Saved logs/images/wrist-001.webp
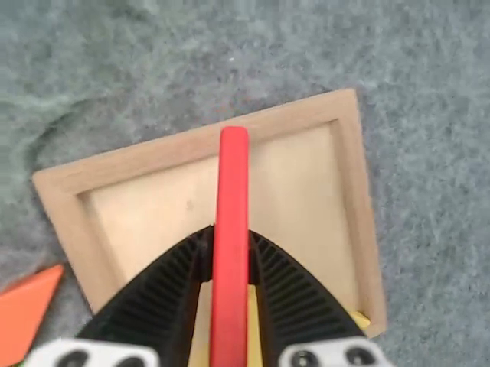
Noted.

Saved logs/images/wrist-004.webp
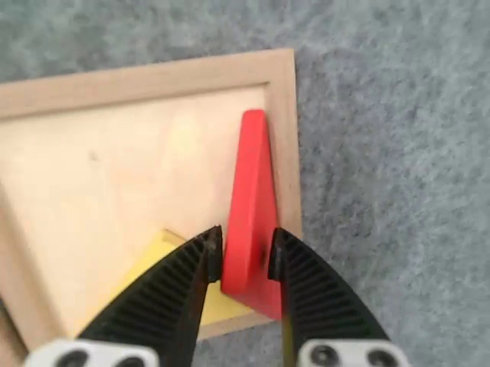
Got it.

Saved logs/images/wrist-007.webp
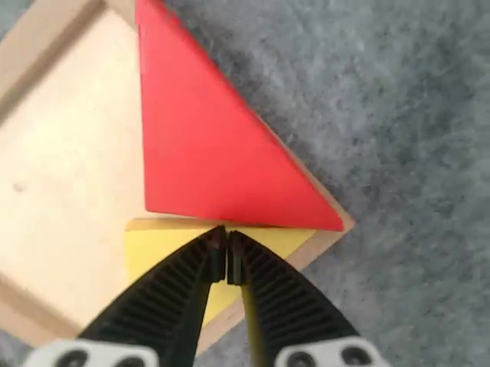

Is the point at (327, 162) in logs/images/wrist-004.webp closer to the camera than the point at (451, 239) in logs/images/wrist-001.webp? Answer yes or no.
Yes

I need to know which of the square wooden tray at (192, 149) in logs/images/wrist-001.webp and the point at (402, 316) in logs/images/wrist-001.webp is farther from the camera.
The point at (402, 316) in logs/images/wrist-001.webp

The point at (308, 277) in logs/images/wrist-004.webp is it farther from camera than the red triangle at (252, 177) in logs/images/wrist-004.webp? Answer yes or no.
No

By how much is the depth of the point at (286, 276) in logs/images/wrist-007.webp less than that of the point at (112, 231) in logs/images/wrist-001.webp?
2.8 centimeters

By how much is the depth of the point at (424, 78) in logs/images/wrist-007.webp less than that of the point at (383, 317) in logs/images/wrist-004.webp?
8.3 centimeters

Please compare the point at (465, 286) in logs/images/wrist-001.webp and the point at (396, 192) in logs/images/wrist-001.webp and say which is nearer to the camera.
The point at (396, 192) in logs/images/wrist-001.webp

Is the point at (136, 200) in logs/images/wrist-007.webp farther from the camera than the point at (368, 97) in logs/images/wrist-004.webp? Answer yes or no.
No

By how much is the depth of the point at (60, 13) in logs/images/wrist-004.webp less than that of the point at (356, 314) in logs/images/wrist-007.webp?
3.8 centimeters

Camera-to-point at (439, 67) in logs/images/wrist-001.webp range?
~16.6 centimeters

